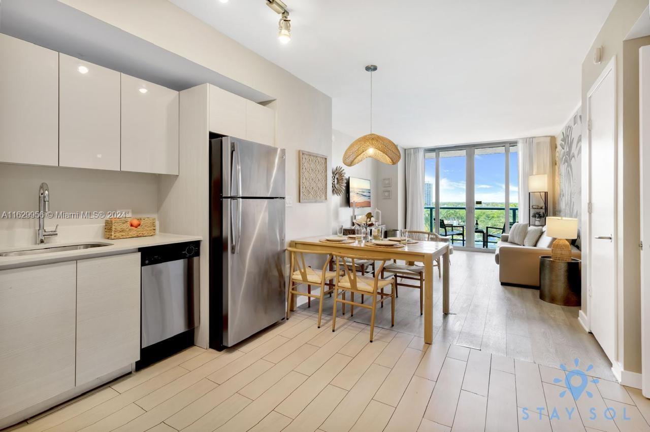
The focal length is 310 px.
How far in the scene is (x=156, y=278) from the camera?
2230mm

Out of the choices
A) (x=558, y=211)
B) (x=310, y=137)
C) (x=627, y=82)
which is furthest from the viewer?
(x=558, y=211)

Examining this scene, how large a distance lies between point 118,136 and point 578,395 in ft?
11.5

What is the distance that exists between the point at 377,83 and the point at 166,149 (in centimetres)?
244

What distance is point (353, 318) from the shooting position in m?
3.18

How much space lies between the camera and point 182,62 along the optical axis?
2.39 metres

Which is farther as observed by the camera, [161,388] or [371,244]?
[371,244]

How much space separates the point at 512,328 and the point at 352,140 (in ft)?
15.8

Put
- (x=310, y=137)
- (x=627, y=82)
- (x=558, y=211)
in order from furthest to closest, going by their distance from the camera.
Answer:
(x=558, y=211) → (x=310, y=137) → (x=627, y=82)

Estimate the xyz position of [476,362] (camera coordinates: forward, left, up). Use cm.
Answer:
(228, -112, -109)

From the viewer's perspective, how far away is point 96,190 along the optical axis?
244 centimetres

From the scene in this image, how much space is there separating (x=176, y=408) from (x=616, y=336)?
2.85 m

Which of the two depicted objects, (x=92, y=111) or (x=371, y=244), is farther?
(x=371, y=244)

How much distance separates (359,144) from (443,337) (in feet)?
6.73

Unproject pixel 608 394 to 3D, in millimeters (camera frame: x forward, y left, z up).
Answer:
(1881, -1730, -1091)

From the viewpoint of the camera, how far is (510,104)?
4.47 m

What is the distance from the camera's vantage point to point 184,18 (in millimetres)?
2297

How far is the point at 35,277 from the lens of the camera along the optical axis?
5.40 feet

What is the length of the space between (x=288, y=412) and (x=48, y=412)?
4.38 feet

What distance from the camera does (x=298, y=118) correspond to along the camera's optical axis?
140 inches

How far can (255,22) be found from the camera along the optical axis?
2.42m

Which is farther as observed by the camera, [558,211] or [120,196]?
[558,211]

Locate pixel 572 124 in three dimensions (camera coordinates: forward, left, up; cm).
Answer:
(503, -405, 150)
